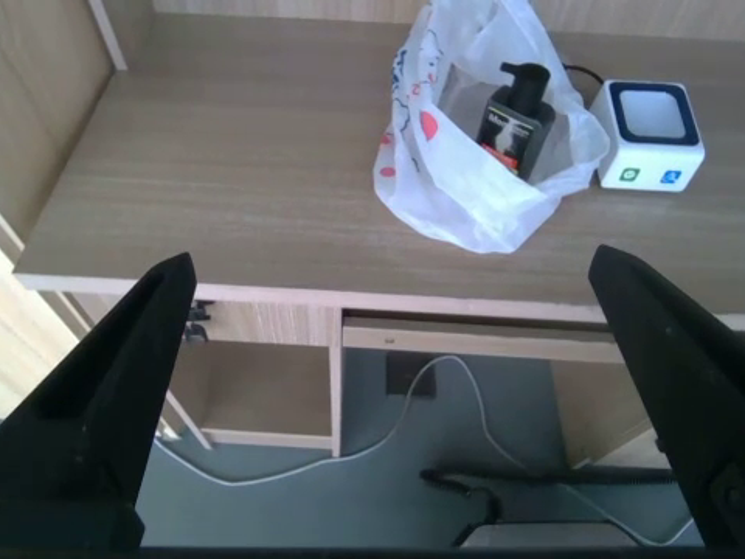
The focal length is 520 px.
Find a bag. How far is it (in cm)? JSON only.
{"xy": [469, 171], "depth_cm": 44.9}
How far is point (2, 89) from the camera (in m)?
0.485
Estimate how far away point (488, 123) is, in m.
0.503
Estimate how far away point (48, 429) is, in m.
0.079
